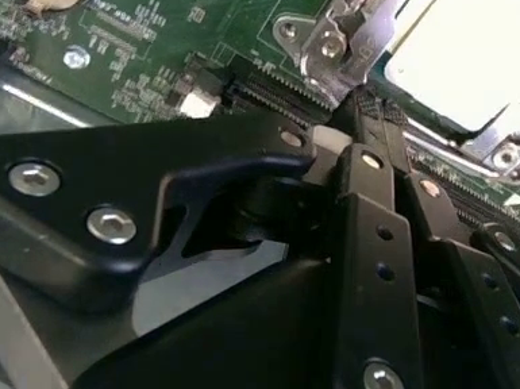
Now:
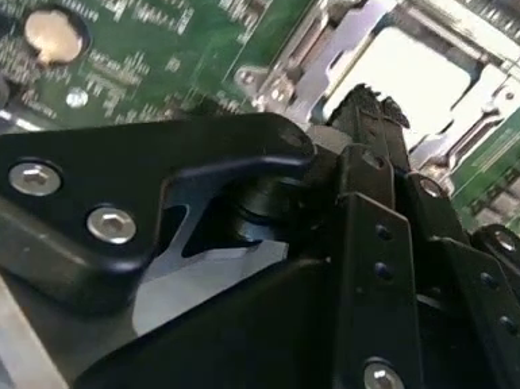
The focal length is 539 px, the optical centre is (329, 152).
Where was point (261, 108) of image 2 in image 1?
[303, 70]
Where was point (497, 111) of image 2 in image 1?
out of view
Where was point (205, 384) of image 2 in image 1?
on the gripper
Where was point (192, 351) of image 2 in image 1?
on the gripper
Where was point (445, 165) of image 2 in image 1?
out of view
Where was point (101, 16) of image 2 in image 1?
out of view
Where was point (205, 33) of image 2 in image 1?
out of view
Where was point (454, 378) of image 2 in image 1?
on the gripper
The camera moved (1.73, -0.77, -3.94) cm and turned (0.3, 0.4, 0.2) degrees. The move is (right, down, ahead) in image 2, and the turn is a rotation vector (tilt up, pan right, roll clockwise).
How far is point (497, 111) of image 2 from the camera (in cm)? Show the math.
Same point in image 1: out of view, so can't triangulate
Depth by eye ≈ 20.0 cm
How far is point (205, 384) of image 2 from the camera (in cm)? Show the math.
Same point in image 1: it moves with the camera, so can't triangulate
Depth by eye ≈ 6.0 cm
